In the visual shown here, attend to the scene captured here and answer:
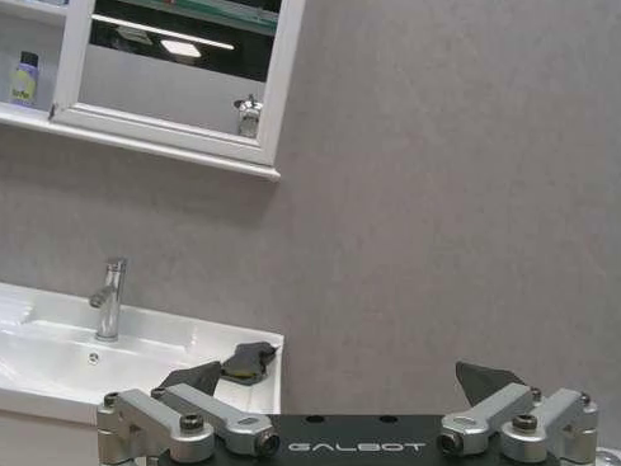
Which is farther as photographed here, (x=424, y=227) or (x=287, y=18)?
(x=424, y=227)

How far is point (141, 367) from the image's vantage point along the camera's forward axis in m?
1.055

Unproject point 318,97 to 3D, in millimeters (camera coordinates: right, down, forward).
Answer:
(17, -315, 1167)

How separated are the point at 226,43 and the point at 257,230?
414 millimetres

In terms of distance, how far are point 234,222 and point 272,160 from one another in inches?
7.86

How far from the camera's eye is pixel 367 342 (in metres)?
1.202

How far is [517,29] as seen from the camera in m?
1.181

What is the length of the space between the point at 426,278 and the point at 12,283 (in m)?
0.983

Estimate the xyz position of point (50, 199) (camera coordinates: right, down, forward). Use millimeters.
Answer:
(-604, -76, 1150)

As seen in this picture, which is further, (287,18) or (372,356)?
(372,356)

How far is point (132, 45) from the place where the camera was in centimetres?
106.3

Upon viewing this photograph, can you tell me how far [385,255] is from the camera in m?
1.192

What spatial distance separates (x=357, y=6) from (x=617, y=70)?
2.124 feet

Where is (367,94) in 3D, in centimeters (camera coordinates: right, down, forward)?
(13.3, -32.3, 117.2)

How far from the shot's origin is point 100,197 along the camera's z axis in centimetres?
115.6

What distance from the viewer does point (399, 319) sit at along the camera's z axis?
1201 millimetres

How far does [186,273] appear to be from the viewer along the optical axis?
1.174 m

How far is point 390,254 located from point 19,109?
871 millimetres

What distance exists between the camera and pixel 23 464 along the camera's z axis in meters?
0.726

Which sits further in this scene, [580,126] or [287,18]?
[580,126]

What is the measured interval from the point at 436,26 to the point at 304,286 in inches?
27.00
